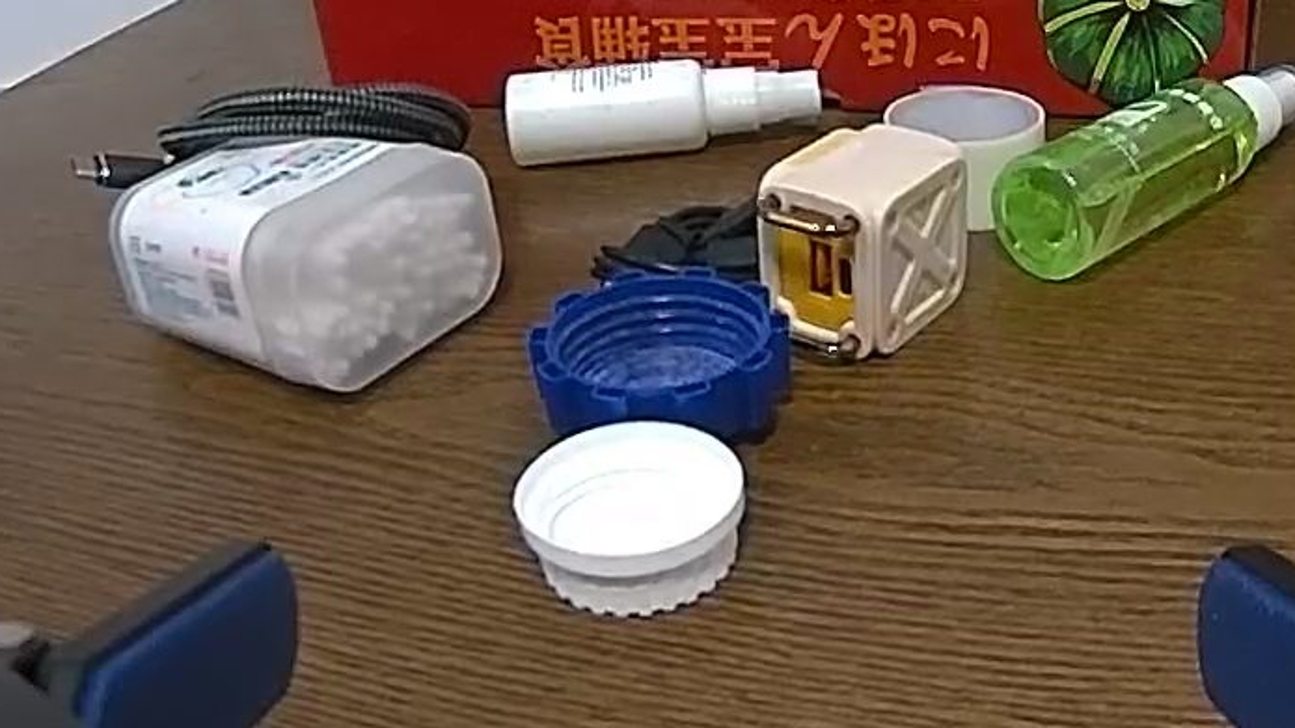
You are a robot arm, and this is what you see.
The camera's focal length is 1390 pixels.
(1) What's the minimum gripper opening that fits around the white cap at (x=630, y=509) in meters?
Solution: 0.040
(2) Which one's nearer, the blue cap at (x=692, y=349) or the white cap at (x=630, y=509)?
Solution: white cap
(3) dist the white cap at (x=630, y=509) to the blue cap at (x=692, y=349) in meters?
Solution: 0.061
